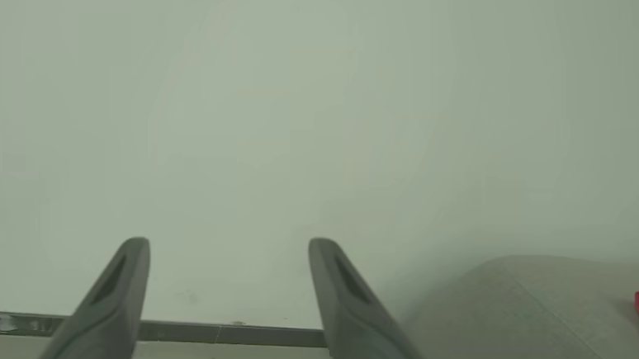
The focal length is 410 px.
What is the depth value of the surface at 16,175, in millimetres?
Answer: 442 millimeters
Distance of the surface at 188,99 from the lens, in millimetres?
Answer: 478 millimeters
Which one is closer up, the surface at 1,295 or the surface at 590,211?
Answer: the surface at 1,295
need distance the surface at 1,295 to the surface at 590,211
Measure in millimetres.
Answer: 1005 millimeters
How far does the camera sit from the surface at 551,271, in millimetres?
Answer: 617 millimeters
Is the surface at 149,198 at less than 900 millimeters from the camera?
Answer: yes
